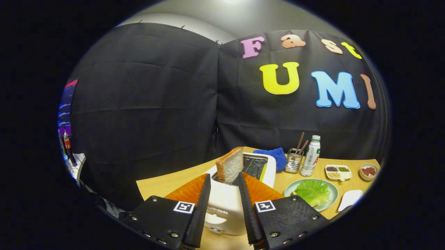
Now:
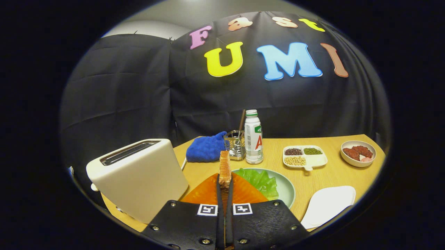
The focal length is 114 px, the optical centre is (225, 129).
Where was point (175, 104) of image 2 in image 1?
[222, 111]
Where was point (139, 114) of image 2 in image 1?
[185, 115]
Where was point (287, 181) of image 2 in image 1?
[333, 186]
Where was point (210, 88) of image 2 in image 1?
[262, 102]
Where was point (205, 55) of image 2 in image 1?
[260, 68]
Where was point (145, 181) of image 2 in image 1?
hidden
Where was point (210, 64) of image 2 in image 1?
[266, 78]
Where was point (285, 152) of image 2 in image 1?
[327, 169]
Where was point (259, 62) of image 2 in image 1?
[313, 87]
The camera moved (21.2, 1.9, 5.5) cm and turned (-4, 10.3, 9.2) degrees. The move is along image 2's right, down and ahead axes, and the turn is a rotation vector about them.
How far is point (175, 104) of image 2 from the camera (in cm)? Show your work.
Same point in image 1: (222, 111)
Lens distortion: too large to triangulate
Depth by eye ≈ 97.4 cm
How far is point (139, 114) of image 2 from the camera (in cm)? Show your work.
Same point in image 1: (185, 115)
Lens distortion: too large to triangulate
Depth by eye ≈ 73.8 cm
